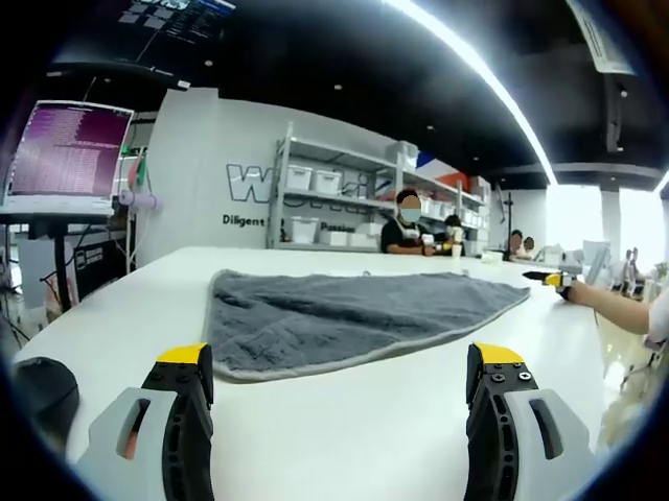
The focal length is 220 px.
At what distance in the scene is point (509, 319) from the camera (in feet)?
0.915

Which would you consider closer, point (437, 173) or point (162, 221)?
point (162, 221)

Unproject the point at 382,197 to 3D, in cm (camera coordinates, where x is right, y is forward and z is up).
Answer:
(68.9, 340.7, 83.2)

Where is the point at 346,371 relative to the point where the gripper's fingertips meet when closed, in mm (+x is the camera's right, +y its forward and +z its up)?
(9, 44, -52)

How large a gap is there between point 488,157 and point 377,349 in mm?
4939

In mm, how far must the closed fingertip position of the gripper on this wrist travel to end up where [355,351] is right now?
77

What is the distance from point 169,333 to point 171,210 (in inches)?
100.00

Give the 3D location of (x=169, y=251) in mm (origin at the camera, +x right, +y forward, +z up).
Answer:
(-1926, 2005, -8)

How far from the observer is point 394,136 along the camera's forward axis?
3359 millimetres

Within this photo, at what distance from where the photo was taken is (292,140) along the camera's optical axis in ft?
6.853

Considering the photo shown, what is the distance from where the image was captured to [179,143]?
188.3 cm

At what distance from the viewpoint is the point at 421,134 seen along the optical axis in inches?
125.17

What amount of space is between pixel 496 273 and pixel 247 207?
2.611m

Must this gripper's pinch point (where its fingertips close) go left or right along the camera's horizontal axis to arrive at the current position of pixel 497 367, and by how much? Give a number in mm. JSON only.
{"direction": "right", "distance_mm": 74}

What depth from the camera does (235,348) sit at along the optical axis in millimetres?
161

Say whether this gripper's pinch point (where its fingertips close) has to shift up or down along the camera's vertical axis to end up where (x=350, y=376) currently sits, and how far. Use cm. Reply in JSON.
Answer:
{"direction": "down", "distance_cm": 5.3}

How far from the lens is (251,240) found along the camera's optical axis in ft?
8.614

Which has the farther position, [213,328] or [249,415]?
[213,328]

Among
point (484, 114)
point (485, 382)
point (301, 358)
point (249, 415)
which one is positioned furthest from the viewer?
point (484, 114)

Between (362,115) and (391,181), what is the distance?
1157mm

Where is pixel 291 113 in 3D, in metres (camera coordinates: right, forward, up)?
(-0.666, 2.651, 1.931)

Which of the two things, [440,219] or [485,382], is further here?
[440,219]

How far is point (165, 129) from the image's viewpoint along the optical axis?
1.735 metres

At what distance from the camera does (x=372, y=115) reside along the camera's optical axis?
2.801 m

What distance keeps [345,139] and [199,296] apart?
3295 mm

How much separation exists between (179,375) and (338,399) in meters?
0.107

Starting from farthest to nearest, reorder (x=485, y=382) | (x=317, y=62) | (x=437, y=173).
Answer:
1. (x=437, y=173)
2. (x=317, y=62)
3. (x=485, y=382)
